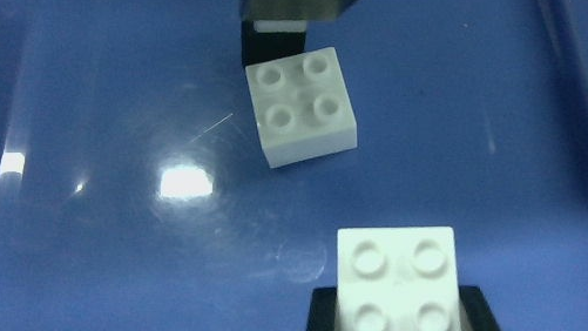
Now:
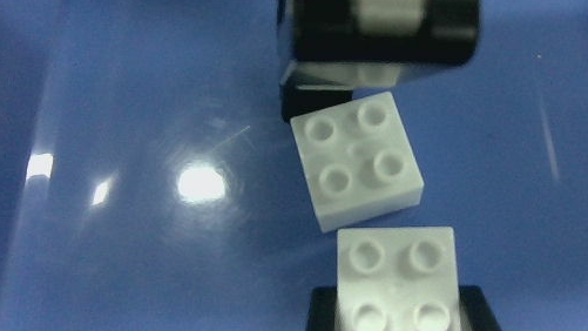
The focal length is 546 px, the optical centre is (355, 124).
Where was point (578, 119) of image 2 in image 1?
[498, 76]
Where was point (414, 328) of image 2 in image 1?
moved
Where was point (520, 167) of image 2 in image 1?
[448, 117]
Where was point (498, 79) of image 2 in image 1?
[430, 44]
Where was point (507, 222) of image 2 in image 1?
[436, 163]
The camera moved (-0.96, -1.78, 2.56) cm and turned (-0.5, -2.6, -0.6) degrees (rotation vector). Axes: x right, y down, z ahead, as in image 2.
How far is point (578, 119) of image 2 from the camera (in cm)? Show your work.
Same point in image 1: (498, 76)
Lens distortion: small
Without the rotation = (498, 76) rotated by (0.5, 2.6, 0.6) degrees = (525, 72)
Parallax in x = 525 - 578 = -53 px
Pixels from centre = 525 - 355 = 170 px
Depth = (focal length × move right - pixels from centre × move ahead) / parallax = (546 × (-0.96) - 170 × 2.56) / (-53) = (-524.16 - 435.2) / (-53) = -959.36 / (-53) = 18.1 cm
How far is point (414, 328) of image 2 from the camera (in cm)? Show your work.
Same point in image 1: it moved, so can't triangulate
Depth by eye ≈ 13.6 cm
